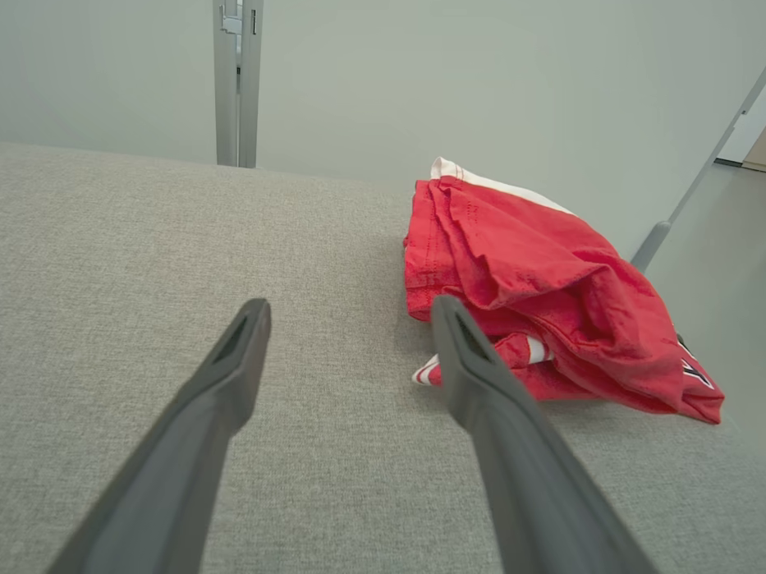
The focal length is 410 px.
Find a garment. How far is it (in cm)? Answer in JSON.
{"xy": [567, 309], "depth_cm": 20.7}
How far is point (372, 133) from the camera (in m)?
0.74
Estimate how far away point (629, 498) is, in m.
0.20
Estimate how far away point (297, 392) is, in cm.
21.6
